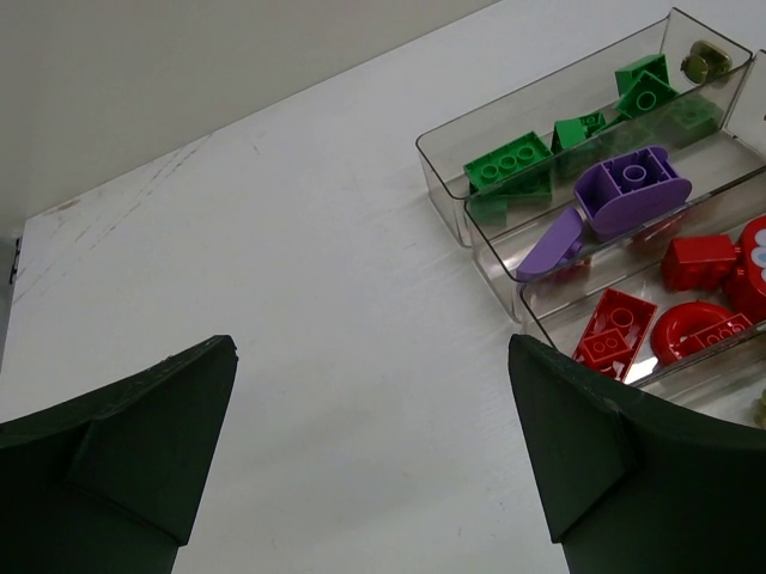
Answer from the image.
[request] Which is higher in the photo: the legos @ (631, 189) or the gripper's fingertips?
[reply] The legos @ (631, 189) is higher in the photo.
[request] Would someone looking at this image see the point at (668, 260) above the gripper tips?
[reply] Yes.
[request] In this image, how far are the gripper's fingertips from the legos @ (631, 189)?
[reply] It measures 234 mm.
